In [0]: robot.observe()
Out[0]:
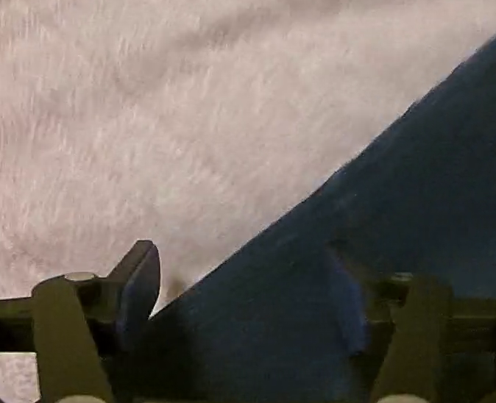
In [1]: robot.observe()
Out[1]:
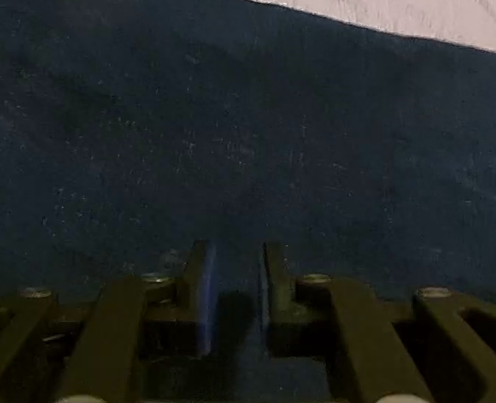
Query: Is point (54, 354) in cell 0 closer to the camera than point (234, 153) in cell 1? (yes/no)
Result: Yes.
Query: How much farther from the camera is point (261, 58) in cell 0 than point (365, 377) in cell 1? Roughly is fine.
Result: 0.10 metres.
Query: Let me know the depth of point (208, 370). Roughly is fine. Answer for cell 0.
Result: 0.14 metres.
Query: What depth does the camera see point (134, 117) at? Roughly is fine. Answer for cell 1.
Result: 0.21 metres.
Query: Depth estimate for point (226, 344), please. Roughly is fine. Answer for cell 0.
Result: 0.14 metres.
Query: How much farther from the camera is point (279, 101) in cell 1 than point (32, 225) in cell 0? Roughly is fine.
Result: 0.07 metres.
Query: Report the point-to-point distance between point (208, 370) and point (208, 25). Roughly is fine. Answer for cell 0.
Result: 0.11 metres.
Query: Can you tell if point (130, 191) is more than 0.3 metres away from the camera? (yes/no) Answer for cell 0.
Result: No.
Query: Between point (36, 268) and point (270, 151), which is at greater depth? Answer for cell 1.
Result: Point (270, 151).
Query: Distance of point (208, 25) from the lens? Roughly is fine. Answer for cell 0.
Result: 0.18 metres.
